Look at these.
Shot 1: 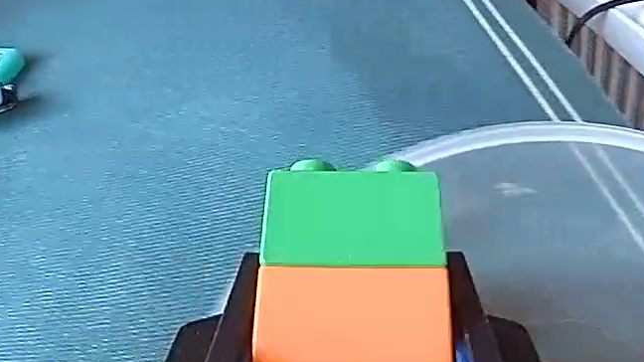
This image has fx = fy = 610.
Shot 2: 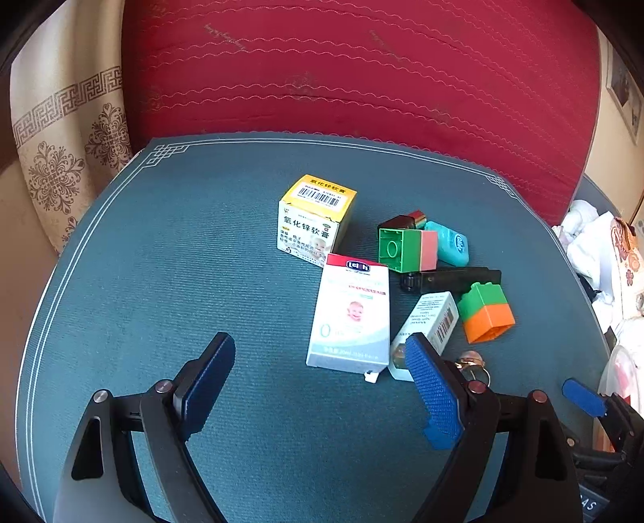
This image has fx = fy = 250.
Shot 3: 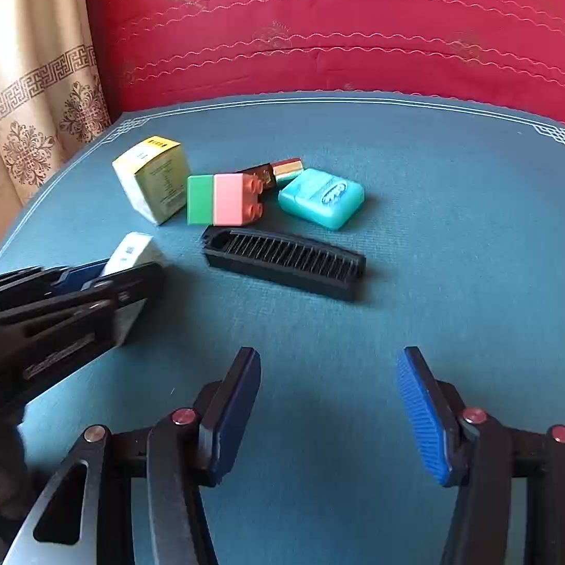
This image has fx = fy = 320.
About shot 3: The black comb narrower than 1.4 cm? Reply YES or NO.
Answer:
NO
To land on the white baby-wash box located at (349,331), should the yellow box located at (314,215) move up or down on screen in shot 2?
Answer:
down
